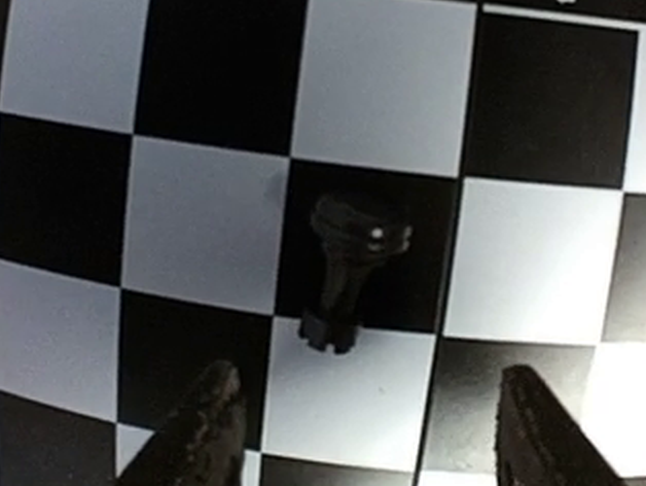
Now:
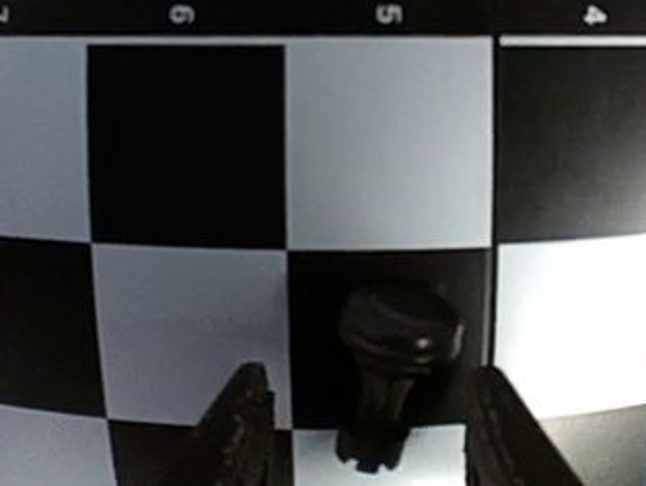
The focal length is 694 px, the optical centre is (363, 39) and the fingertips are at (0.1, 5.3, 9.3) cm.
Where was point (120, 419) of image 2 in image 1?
[131, 289]
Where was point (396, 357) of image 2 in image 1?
[354, 242]
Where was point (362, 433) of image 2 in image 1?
[323, 318]
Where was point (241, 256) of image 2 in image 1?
[253, 158]
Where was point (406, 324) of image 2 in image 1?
[366, 217]
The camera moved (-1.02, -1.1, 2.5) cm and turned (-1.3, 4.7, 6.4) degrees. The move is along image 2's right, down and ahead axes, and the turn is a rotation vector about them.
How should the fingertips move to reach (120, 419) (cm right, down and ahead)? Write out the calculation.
In image 1: (131, 289)
Lens distortion: too large to triangulate
Depth ≈ 10.0 cm
Right of the camera ≈ -4.1 cm
Down from the camera ≈ 6.4 cm
From the fingertips = (right, down, depth) - fingertips = (-4.1, 6.4, 10.0) - (0.1, 5.3, 9.3) = (-4.2, 1.1, 0.7) cm
Would closing now pinch that exact spot? maybe
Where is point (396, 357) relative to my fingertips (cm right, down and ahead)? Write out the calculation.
In image 1: (354, 242)
Lens distortion: too large to triangulate
Depth ≈ 9.1 cm
Right of the camera ≈ 0.5 cm
Down from the camera ≈ 4.5 cm
From the fingertips = (right, down, depth) - fingertips = (0.5, 4.5, 9.1) - (0.1, 5.3, 9.3) = (0.4, -0.8, -0.2) cm
Would closing now pinch that exact spot? yes
